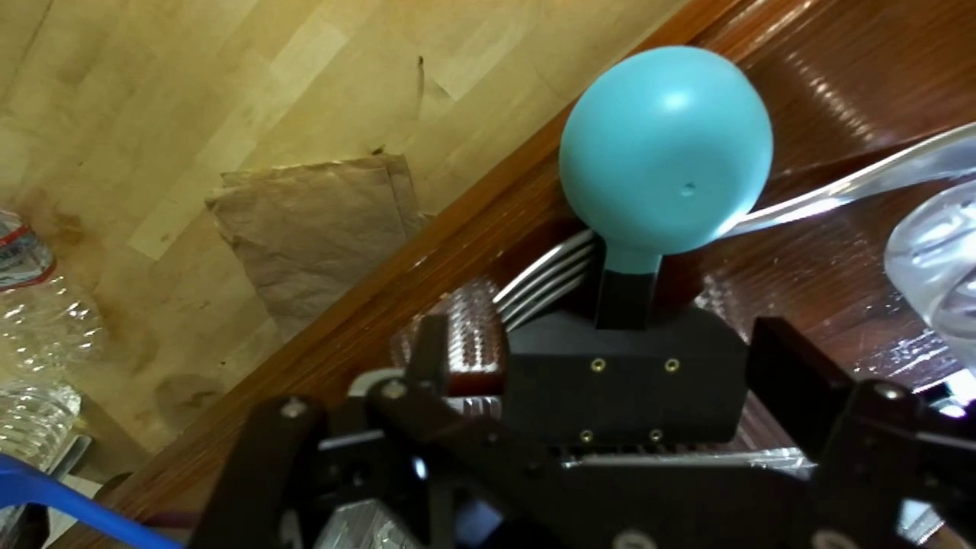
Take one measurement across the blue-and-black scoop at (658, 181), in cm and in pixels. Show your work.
Physical size ≈ 6.6 cm
Edges: (577, 101), (716, 238)
Apparent size = sqrt((716 - 577)^2 + (238 - 101)^2) = 195 px
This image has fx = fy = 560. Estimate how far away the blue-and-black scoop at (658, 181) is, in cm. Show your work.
Depth = focal length * physical size / apparent size = 560 * 6.6 / 195 = 19.0 cm
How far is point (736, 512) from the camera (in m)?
0.085
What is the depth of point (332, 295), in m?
0.453
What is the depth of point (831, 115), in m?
0.205
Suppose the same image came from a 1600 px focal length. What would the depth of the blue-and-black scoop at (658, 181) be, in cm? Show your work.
Depth = focal length * physical size / apparent size = 1600 * 6.6 / 195 = 54.2 cm
